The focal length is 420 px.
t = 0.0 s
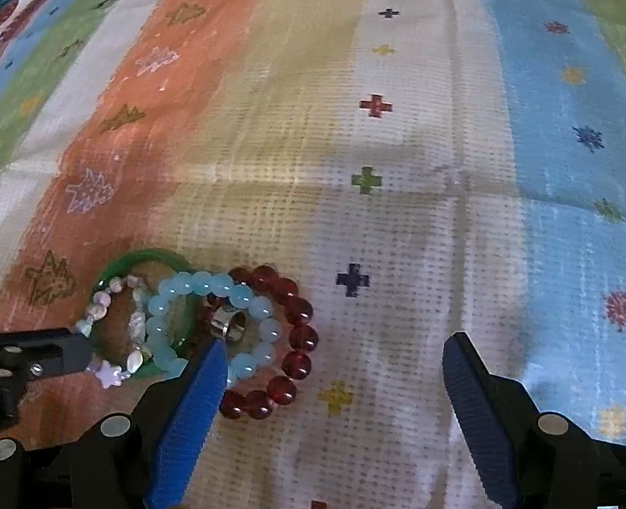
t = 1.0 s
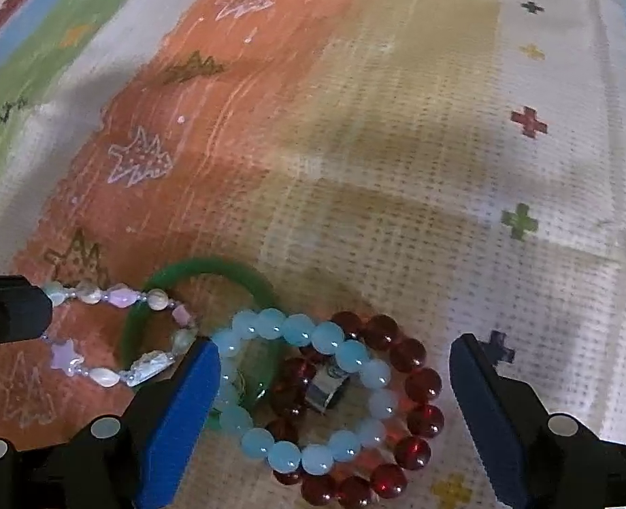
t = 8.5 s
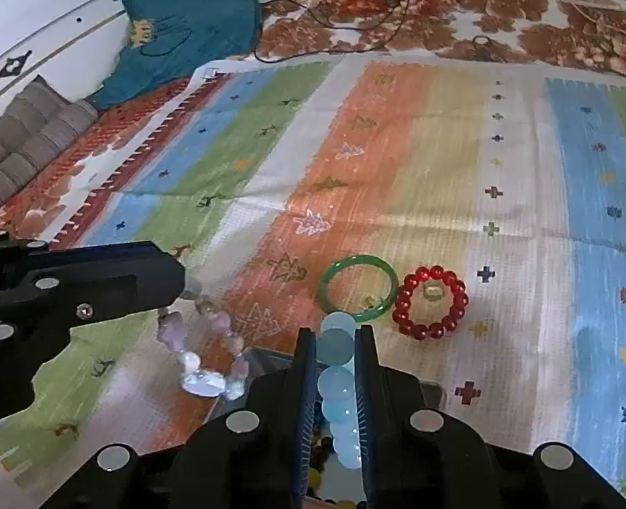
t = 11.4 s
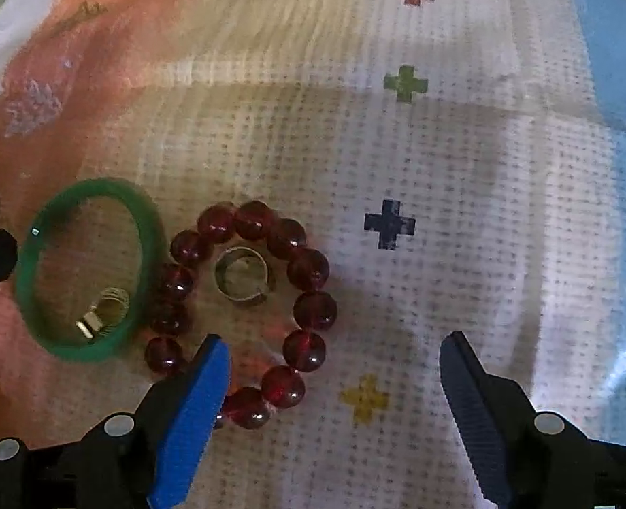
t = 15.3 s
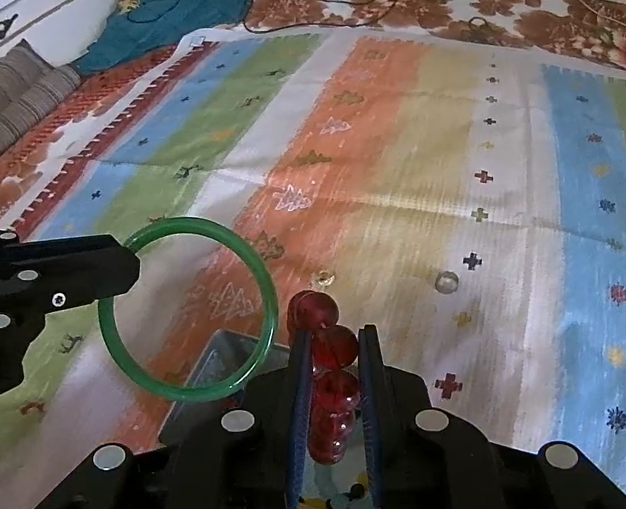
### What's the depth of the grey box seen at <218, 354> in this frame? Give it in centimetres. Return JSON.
{"answer_cm": 27.4}

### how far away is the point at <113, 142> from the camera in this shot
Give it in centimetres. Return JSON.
{"answer_cm": 58.3}

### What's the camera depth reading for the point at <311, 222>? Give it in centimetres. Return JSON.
{"answer_cm": 40.9}

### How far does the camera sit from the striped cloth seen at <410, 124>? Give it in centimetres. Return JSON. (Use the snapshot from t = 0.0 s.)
{"answer_cm": 23.7}

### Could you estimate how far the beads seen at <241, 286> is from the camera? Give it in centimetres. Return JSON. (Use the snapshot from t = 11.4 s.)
{"answer_cm": 13.9}

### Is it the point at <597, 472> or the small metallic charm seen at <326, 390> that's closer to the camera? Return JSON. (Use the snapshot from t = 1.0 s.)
{"answer": "point at <597, 472>"}

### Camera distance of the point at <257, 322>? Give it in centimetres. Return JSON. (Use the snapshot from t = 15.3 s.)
{"answer_cm": 34.4}

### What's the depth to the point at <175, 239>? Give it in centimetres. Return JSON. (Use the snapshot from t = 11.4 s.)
{"answer_cm": 14.2}

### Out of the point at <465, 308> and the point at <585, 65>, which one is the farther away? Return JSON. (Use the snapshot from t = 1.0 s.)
{"answer": "point at <585, 65>"}

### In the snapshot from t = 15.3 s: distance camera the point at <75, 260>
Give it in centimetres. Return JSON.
{"answer_cm": 12.9}

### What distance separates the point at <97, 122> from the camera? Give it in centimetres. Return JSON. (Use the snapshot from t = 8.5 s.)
{"answer_cm": 81.6}

